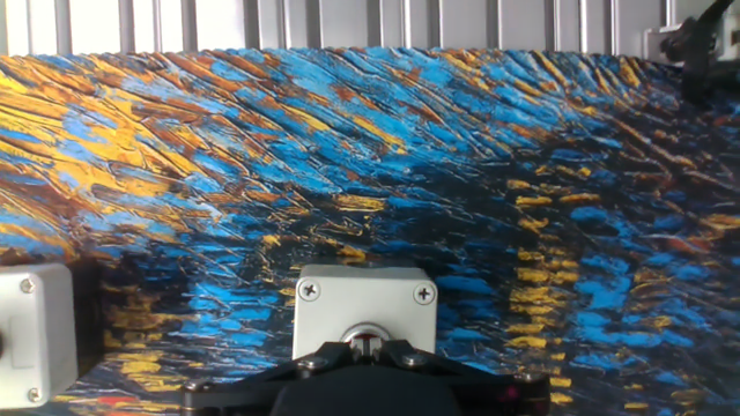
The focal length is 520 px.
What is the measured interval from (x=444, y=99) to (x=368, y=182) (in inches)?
2.96

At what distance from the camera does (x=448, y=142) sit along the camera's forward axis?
0.352m

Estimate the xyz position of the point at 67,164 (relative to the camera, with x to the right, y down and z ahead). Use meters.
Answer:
(-0.197, -0.025, 0.338)

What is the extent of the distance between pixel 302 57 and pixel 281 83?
0.073ft

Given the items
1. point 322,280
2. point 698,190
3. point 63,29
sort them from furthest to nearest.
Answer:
point 698,190, point 63,29, point 322,280

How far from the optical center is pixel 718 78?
1.109 ft

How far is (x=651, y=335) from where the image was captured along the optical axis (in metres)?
0.367

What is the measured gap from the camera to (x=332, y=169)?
0.348 meters

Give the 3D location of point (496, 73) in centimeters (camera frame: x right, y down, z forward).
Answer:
(8.2, -8.7, 35.0)

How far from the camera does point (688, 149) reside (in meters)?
0.362

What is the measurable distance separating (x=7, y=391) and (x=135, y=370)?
0.266ft

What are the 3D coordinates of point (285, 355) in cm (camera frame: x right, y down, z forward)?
(-5.9, 10.1, 34.8)

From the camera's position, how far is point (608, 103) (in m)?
0.357

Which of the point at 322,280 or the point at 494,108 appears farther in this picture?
the point at 494,108

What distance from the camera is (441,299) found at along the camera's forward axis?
35.6 centimetres

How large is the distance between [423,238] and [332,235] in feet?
0.203

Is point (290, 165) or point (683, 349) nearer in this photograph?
point (290, 165)

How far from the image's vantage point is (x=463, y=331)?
358 mm

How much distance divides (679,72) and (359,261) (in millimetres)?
250

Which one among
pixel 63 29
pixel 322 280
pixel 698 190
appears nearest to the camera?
pixel 322 280

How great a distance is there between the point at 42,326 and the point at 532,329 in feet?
0.975

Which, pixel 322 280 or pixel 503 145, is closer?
pixel 322 280

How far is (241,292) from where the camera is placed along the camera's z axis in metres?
0.348
